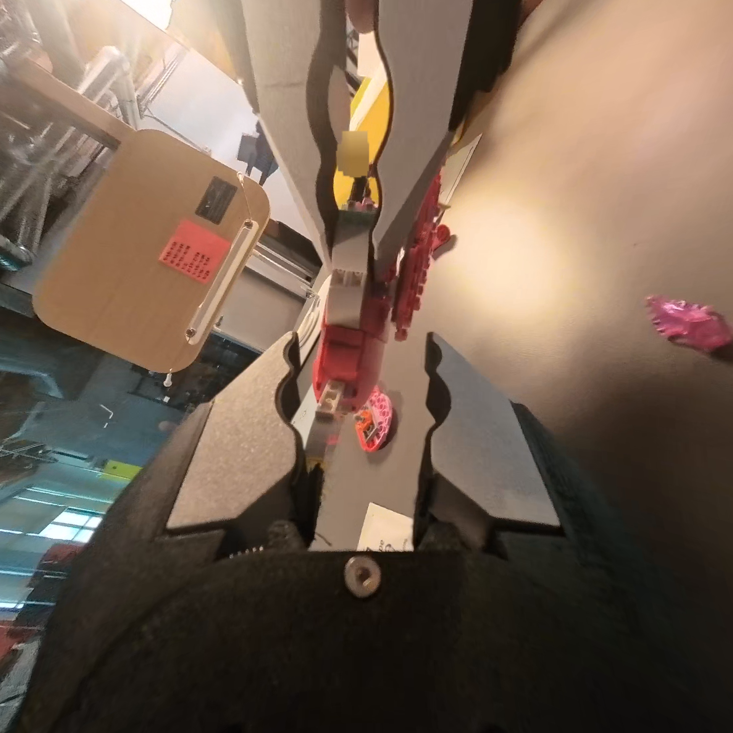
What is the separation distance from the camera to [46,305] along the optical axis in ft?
1.465

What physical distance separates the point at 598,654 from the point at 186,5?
1.161 metres

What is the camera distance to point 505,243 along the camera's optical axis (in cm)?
20.8

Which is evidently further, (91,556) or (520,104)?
(520,104)

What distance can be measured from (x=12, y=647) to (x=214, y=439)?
424.4 centimetres

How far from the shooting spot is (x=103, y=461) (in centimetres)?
466.7

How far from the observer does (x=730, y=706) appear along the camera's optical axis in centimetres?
7.0

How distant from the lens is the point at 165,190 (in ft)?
1.571

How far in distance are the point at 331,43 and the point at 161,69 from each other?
5.853 metres

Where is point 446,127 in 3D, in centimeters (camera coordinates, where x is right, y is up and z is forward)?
(2.5, 7.5, 9.7)

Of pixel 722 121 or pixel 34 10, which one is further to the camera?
pixel 34 10

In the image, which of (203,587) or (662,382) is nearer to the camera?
(203,587)

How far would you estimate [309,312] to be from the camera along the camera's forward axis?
59.9cm

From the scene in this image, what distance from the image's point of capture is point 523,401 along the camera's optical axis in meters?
0.146

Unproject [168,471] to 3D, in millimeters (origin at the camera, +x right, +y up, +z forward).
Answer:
(-46, -24, 71)

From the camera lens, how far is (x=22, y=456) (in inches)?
172.94

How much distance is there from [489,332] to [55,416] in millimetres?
6128
